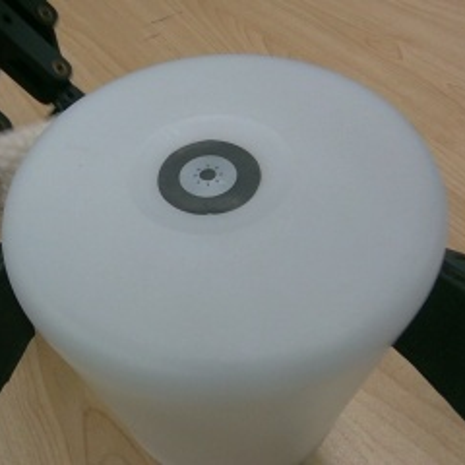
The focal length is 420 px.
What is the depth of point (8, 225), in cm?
7.0
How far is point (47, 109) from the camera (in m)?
0.304
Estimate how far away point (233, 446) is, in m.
0.077
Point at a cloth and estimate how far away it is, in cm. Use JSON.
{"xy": [10, 146], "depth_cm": 12.9}
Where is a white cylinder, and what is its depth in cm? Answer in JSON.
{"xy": [219, 252], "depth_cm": 6.1}
